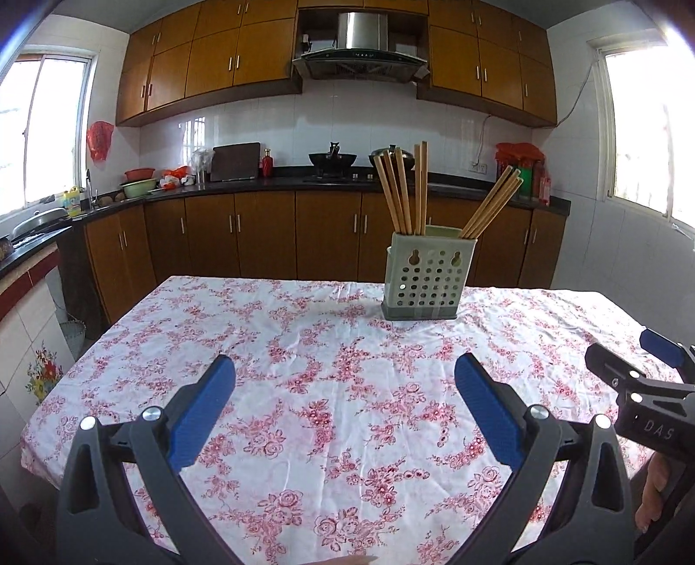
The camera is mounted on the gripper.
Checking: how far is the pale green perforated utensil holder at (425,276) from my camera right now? 39.1 cm.
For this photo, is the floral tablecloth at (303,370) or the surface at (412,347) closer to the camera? The floral tablecloth at (303,370).
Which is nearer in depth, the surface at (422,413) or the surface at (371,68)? The surface at (422,413).
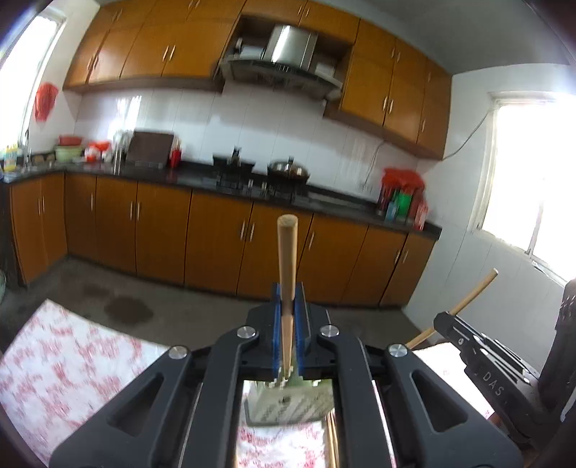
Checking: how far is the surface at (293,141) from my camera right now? 172.6 cm.
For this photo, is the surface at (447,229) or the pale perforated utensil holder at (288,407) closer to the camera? The pale perforated utensil holder at (288,407).
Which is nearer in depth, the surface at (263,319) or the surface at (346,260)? The surface at (263,319).
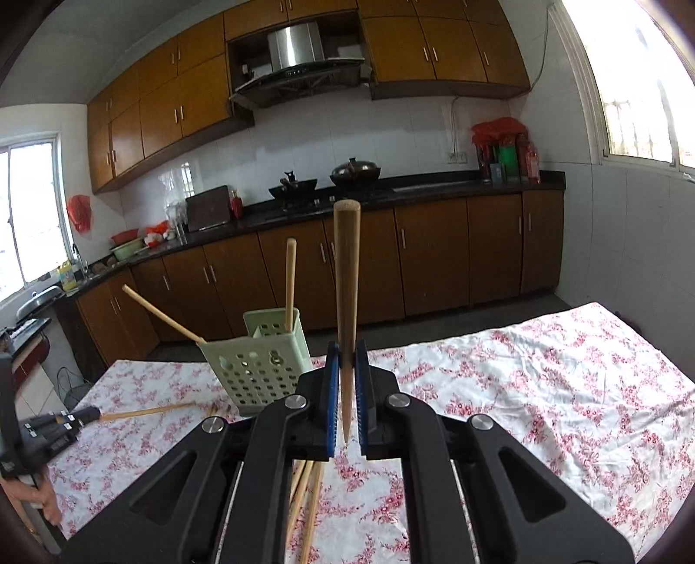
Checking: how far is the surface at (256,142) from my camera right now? 172.9 cm.
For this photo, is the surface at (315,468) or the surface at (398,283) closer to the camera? The surface at (315,468).
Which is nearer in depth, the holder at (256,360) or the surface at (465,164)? The holder at (256,360).
